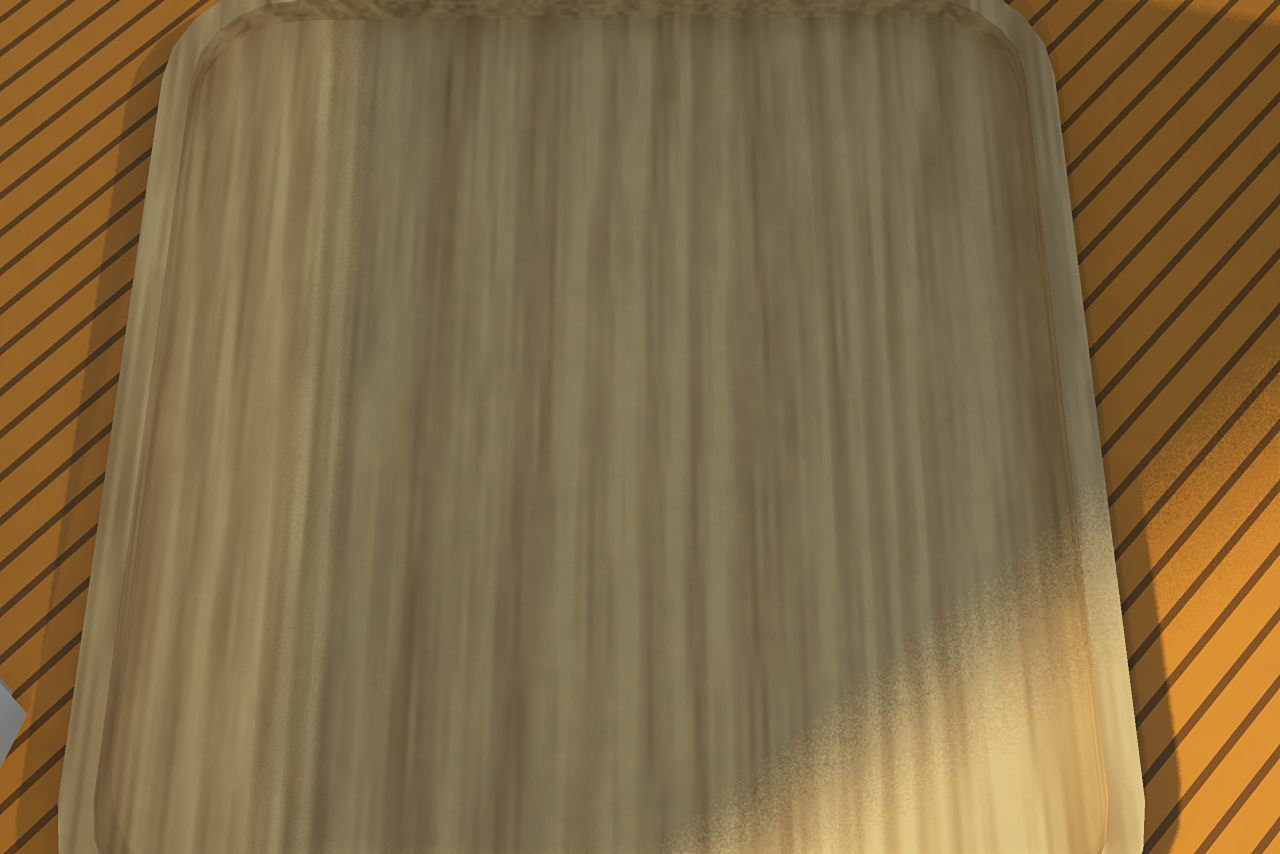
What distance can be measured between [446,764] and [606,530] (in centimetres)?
6.5

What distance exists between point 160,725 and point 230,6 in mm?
192

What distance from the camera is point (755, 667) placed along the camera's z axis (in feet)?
1.380

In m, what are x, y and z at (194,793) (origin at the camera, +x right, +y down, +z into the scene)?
(-0.095, 0.078, 0.408)

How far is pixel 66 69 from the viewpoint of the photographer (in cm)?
50.2

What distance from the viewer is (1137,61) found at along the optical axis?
0.501 meters

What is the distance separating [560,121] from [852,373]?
102mm

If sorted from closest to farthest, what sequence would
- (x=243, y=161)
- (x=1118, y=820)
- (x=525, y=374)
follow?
(x=1118, y=820) < (x=525, y=374) < (x=243, y=161)

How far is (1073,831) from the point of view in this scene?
403 mm

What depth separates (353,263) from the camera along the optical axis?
470 mm

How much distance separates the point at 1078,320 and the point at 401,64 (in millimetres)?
185

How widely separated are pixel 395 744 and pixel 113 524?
0.082 meters

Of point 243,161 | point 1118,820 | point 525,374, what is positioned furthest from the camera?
point 243,161

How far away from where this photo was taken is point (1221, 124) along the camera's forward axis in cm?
49.1

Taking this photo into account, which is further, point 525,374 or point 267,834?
point 525,374

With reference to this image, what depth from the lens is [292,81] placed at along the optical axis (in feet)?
1.626

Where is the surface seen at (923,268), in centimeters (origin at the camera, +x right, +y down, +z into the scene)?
(6.9, -3.9, 46.8)

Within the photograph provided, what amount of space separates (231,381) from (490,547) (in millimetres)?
77

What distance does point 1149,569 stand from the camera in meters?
0.434

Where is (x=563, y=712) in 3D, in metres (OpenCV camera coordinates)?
(-0.017, 0.062, 0.416)

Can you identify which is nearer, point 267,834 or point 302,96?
point 267,834

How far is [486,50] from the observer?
500 millimetres

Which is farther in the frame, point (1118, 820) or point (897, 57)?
point (897, 57)
